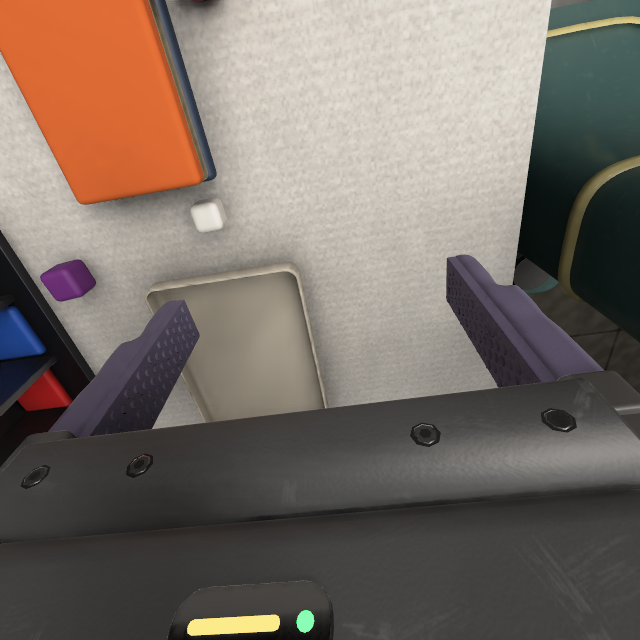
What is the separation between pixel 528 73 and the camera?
278 millimetres

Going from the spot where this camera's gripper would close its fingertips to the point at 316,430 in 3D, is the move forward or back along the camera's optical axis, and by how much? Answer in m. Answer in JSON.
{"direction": "back", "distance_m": 0.090}

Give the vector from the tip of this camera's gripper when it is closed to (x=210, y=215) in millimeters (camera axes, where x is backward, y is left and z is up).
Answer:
(-158, 94, 83)

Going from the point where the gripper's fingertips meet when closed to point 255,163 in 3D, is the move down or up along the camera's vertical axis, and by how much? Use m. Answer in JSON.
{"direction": "up", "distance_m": 0.130}

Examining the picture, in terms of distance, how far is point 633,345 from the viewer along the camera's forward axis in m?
1.342

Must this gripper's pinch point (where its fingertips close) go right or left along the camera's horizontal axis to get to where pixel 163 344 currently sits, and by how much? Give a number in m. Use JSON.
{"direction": "left", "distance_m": 0.056}

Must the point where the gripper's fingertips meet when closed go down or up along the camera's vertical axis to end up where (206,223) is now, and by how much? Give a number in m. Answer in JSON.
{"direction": "up", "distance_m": 0.077}

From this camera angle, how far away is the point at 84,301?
0.386m

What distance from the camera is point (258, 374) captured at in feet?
1.433

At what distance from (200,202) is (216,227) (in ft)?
0.083

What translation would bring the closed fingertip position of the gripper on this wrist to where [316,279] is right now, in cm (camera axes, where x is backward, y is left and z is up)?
(-21.9, 0.1, 3.4)

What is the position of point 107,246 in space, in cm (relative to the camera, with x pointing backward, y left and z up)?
(-35.2, 21.3, 7.4)

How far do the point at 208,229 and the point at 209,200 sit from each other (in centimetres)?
2.5

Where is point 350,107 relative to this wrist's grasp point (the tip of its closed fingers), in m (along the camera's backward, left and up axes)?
(-0.137, -0.027, 0.166)

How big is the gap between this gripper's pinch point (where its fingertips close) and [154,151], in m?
0.203

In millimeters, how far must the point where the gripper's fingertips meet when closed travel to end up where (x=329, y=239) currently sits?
209

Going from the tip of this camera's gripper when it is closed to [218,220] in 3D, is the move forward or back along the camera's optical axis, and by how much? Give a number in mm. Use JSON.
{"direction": "forward", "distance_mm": 162}

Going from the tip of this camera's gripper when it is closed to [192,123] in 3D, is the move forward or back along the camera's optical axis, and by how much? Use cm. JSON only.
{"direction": "forward", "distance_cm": 12.4}

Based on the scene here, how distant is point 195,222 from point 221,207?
1.07 inches

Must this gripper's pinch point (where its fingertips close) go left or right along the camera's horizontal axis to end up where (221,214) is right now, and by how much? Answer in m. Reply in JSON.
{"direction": "left", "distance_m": 0.087}
